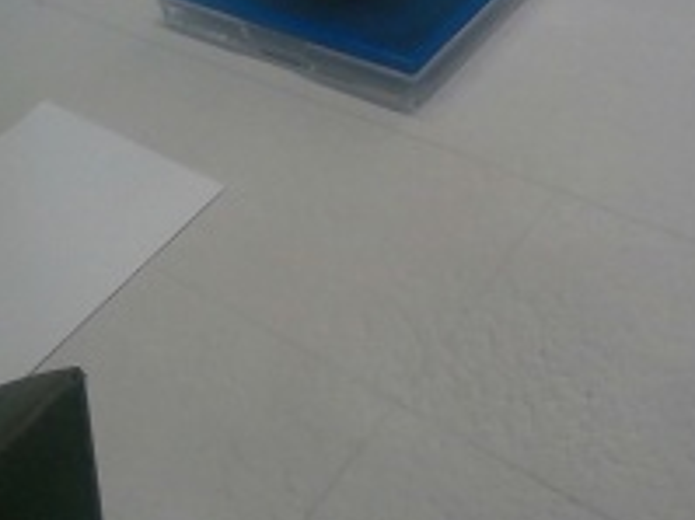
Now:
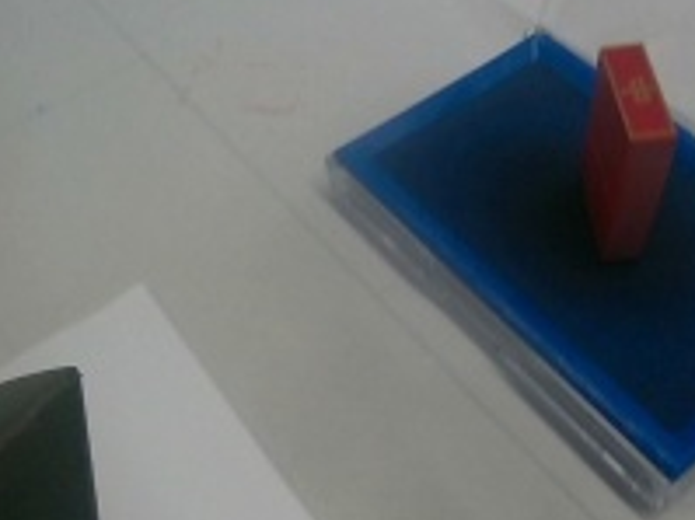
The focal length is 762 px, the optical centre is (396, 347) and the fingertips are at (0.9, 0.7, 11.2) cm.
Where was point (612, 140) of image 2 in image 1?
out of view
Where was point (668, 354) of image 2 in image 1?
[398, 21]
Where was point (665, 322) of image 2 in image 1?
[392, 8]
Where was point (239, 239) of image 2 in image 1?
[109, 61]
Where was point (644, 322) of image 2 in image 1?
[380, 12]
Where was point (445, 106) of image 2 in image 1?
out of view
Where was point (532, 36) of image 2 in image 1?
out of view
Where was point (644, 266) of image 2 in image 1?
out of view
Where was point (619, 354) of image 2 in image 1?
[368, 28]
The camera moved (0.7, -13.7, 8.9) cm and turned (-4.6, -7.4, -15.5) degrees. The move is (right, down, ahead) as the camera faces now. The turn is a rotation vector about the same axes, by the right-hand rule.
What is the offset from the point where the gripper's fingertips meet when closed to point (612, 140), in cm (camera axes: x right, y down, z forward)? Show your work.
Same point in image 1: out of view, so can't triangulate
Estimated depth: about 17.5 cm
Right of the camera = (x - centre x) * depth / focal length = (612 - 396) * 17.5 / 762 = 5.0 cm
Down from the camera = (y - centre y) * depth / focal length = (140 - 347) * 17.5 / 762 = -4.8 cm
From the fingertips = (right, down, depth) - fingertips = (5.0, -4.8, 17.5) - (0.9, 0.7, 11.2) = (4.1, -5.5, 6.3) cm
Between the fingers? no
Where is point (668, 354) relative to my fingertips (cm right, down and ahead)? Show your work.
Same point in image 1: (398, 21)
Lens distortion: small
Corrected for the turn = (398, 21) rotated by (4.6, 7.4, 15.5) degrees = (599, -33)
Disparity in y = -33 - 354 = -387 px
Pixels from centre = -33 - 347 = -380 px
Depth = (focal length * move down - pixels from centre * move ahead) / disparity = (762 * (-13.7) - (-380) * 8.9) / (-387) = (-10439.4 - (-3382)) / (-387) = -7057.4 / (-387) = 18.2 cm
Right of the camera = (x - centre x) * depth / focal length = (668 - 396) * 18.2 / 762 = 6.5 cm
Down from the camera = (y - centre y) * depth / focal length = (354 - 347) * 18.2 / 762 = 0.2 cm
From the fingertips = (right, down, depth) - fingertips = (6.5, 0.2, 18.2) - (0.9, 0.7, 11.2) = (5.6, -0.5, 7.0) cm
Between the fingers? no
